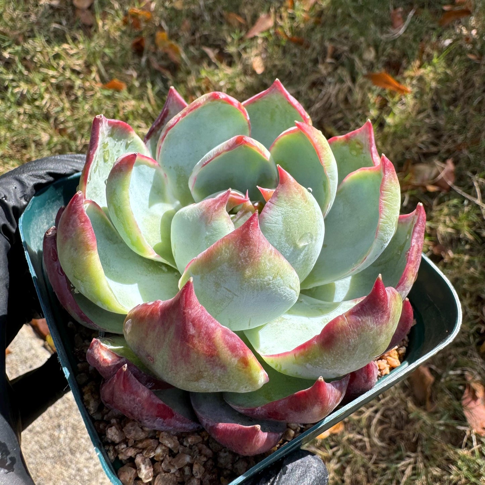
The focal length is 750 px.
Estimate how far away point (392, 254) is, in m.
0.195
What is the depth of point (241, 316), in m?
0.174
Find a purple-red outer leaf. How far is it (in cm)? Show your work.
Pixel: (142, 404)
Edges: (103, 381), (195, 430)
Size in the image = sqrt((195 - 103)**2 + (430 - 381)**2) = 104 px
Physical size ~ 2.3 cm
Distance = focal length * physical size / size in the image = 750 * 2.3 / 104 = 16.6 cm
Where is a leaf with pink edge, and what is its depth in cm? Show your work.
Pixel: (330, 336)
Edges: (263, 357), (400, 313)
Size in the image = sqrt((400 - 263)**2 + (357 - 313)**2) = 144 px
Physical size ~ 3.2 cm
Distance = focal length * physical size / size in the image = 750 * 3.2 / 144 = 16.7 cm
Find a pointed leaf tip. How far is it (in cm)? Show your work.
Pixel: (191, 346)
Edges: (129, 311), (261, 384)
Size in the image = sqrt((261 - 129)**2 + (384 - 311)**2) = 151 px
Physical size ~ 3.3 cm
Distance = focal length * physical size / size in the image = 750 * 3.3 / 151 = 16.4 cm
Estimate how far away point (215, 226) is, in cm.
17.7
